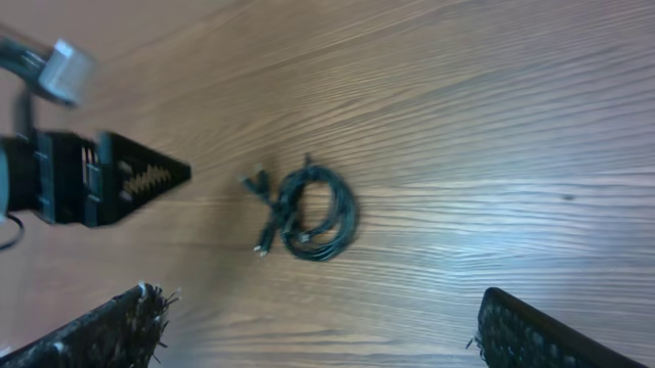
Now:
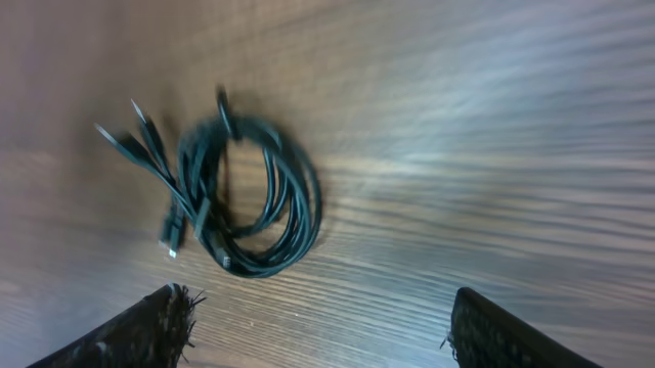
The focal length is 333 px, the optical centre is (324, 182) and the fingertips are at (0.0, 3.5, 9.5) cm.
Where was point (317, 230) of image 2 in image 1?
[355, 231]
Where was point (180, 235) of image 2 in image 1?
[269, 242]
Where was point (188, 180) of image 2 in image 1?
[282, 205]
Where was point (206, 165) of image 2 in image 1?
[293, 195]
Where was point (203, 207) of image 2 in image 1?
[290, 218]
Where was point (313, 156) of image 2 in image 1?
[354, 189]
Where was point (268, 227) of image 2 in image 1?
[325, 232]
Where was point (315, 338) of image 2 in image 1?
[352, 302]
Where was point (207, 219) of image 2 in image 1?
[292, 225]
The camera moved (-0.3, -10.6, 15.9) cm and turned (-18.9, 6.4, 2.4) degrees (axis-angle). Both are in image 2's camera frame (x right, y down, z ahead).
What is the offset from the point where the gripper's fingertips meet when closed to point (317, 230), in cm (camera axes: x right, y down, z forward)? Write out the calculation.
In image 1: (355, 231)
Lens distortion: small
Without the rotation = (355, 231) rotated by (18.9, -6.4, -2.4) degrees = (317, 119)
Shift in y = 119 - 230 = -111 px
Pixels from centre = 119 - 182 = -63 px
Depth = (focal length * move down - pixels from centre * move ahead) / shift = (333 * (-10.6) - (-63) * 15.9) / (-111) = (-3529.8 - (-1001.7)) / (-111) = -2528.1 / (-111) = 22.8 cm
Right of the camera = (x - centre x) * depth / focal length = (317 - 324) * 22.8 / 333 = -0.5 cm
Down from the camera = (y - centre y) * depth / focal length = (230 - 182) * 22.8 / 333 = 3.3 cm
From the fingertips = (right, down, depth) - fingertips = (-0.5, 3.3, 22.8) - (0.0, 3.5, 9.5) = (-0.5, -0.2, 13.3) cm
Between the fingers? no
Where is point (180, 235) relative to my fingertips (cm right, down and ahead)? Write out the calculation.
In image 1: (269, 242)
Lens distortion: small
Without the rotation = (269, 242) rotated by (18.9, -6.4, -2.4) degrees = (230, 134)
Shift in y = 134 - 235 = -101 px
Pixels from centre = 134 - 182 = -48 px
Depth = (focal length * move down - pixels from centre * move ahead) / shift = (333 * (-10.6) - (-48) * 15.9) / (-101) = (-3529.8 - (-763.2)) / (-101) = -2766.6 / (-101) = 27.4 cm
Right of the camera = (x - centre x) * depth / focal length = (180 - 324) * 27.4 / 333 = -11.8 cm
Down from the camera = (y - centre y) * depth / focal length = (235 - 182) * 27.4 / 333 = 4.4 cm
From the fingertips = (right, down, depth) - fingertips = (-11.8, 4.4, 27.4) - (0.0, 3.5, 9.5) = (-11.8, 0.9, 17.9) cm
Between the fingers? no
